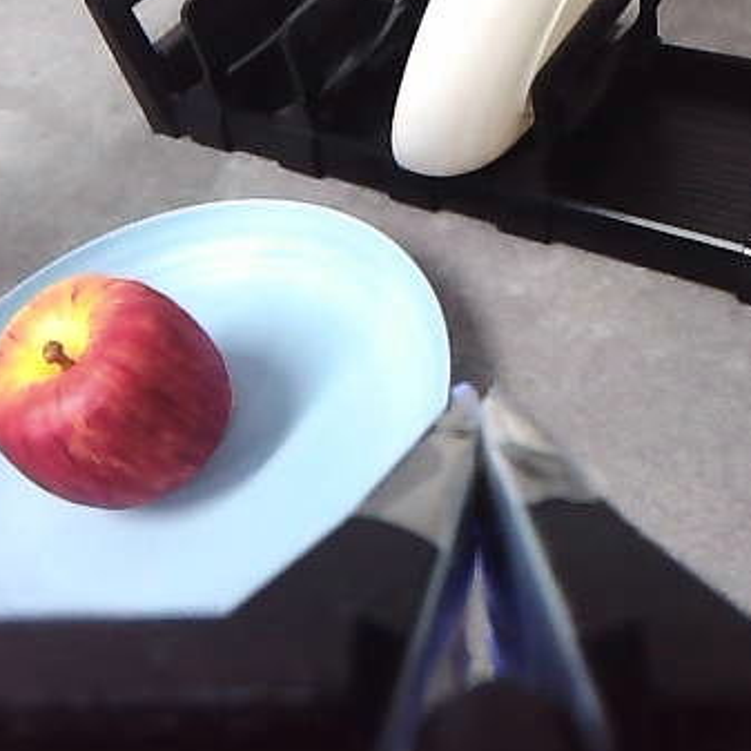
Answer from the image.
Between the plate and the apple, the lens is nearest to the apple.
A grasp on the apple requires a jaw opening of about 3.0 inches.
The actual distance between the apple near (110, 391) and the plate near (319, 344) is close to 3.6 inches.
